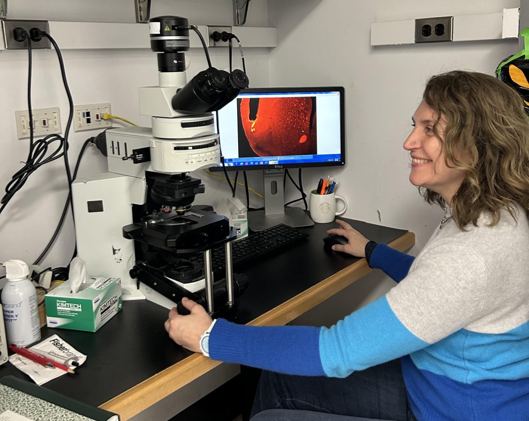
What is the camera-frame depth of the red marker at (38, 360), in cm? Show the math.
Opposite edges: (8, 346), (74, 373)
Actual size across the line of sight: about 14.4 cm
Size in pixels = sqrt((74 - 8)^2 + (373 - 346)^2) = 71 px
Focal length: about 570 px
Depth = focal length * actual size / size in pixels = 570 * 14.4 / 71 = 115.6 cm
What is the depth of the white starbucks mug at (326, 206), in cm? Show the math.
Opposite edges: (309, 206), (347, 206)
Actual size across the line of sight: about 14.0 cm
Size in pixels = 347 - 309 = 38 px
Depth = focal length * actual size / size in pixels = 570 * 14.0 / 38 = 210.0 cm
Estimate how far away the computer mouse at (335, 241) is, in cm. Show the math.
Opposite edges: (324, 243), (347, 239)
Actual size across the line of sight: about 7.6 cm
Size in pixels = sqrt((347 - 324)^2 + (243 - 239)^2) = 23 px
Depth = focal length * actual size / size in pixels = 570 * 7.6 / 23 = 188.3 cm
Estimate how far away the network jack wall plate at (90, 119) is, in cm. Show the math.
Opposite edges: (73, 122), (111, 122)
Actual size across the line of sight: about 11.3 cm
Size in pixels = 111 - 73 = 38 px
Depth = focal length * actual size / size in pixels = 570 * 11.3 / 38 = 169.5 cm
